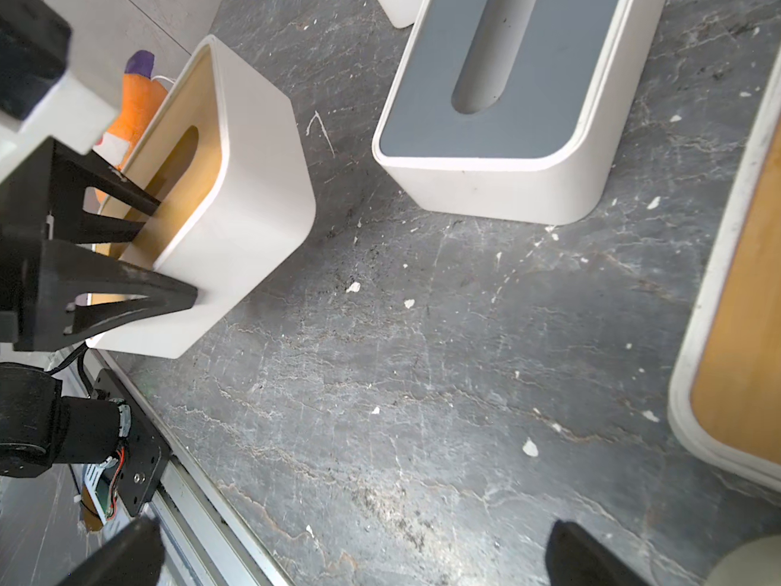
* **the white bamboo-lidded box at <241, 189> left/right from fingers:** 5.8 cm to the left
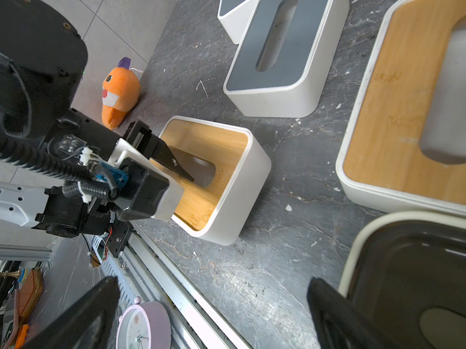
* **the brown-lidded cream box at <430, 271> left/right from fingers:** 12.9 cm to the right
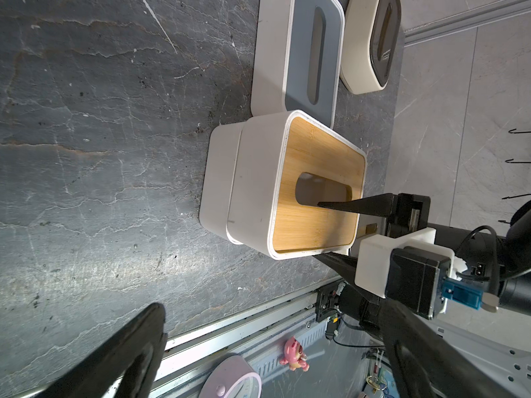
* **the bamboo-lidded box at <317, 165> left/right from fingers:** 4.4 cm to the right
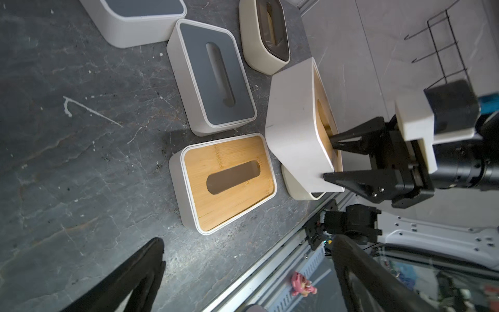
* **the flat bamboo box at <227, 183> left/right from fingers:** 3.4 cm to the left
